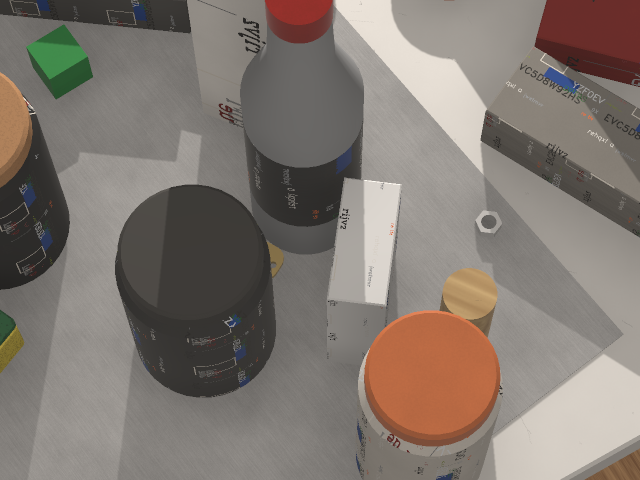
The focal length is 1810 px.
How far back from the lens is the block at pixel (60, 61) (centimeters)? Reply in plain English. Close to 100.8 centimeters.
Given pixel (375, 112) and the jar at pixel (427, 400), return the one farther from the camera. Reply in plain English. I think pixel (375, 112).
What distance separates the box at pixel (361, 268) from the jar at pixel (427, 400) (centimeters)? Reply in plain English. approx 9.3 centimeters
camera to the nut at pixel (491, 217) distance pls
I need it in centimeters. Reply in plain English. The nut at pixel (491, 217) sits about 99.4 centimeters away.
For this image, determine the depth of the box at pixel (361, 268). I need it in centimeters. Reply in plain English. 88.4 centimeters from the camera.
